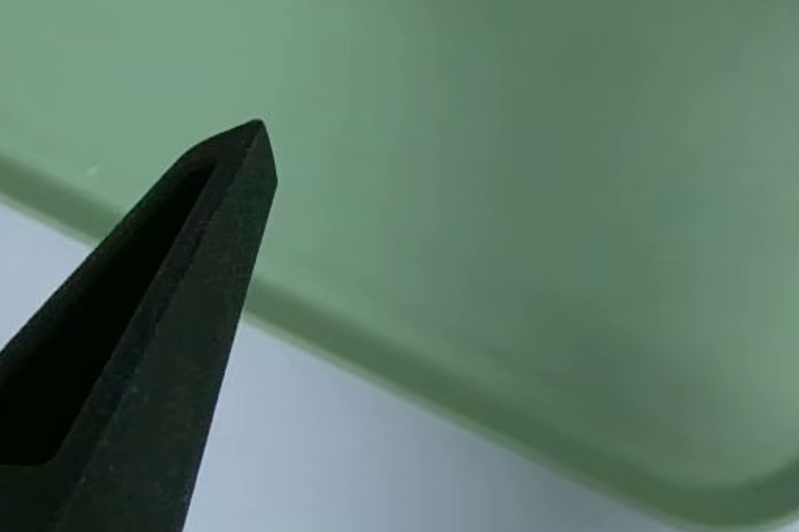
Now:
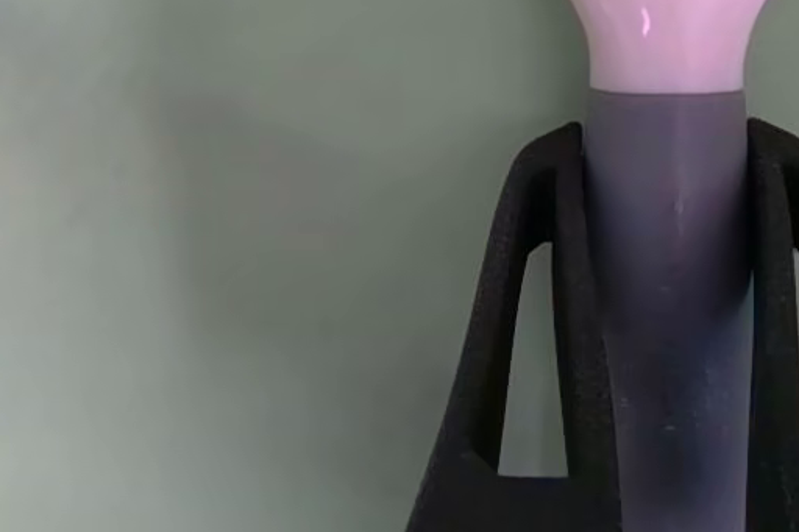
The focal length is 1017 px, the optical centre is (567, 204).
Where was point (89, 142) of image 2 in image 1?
out of view
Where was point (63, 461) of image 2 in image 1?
out of view
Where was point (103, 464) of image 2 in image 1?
out of view
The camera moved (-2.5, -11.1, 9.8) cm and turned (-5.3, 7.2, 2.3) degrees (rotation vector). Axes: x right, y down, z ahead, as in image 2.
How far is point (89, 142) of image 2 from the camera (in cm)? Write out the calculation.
Same point in image 1: out of view, so can't triangulate
Depth by eye ~ 12.9 cm
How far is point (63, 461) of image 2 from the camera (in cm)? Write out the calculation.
Same point in image 1: out of view, so can't triangulate
Depth by eye ~ 14.1 cm
